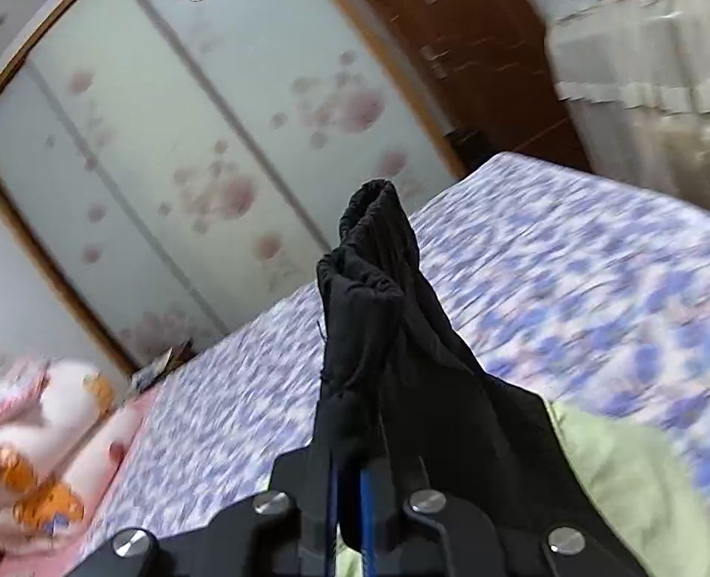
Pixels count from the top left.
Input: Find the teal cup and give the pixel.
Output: Can't see any teal cup.
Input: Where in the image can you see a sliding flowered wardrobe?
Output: (195, 141)
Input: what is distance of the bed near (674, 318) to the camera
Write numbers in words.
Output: Forty-four centimetres.
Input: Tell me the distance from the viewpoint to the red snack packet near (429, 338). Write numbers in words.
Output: No red snack packet in this image.
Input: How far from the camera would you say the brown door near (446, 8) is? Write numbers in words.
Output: Two hundred thirty-six centimetres.
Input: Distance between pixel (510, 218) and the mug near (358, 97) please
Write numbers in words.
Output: No mug in view.
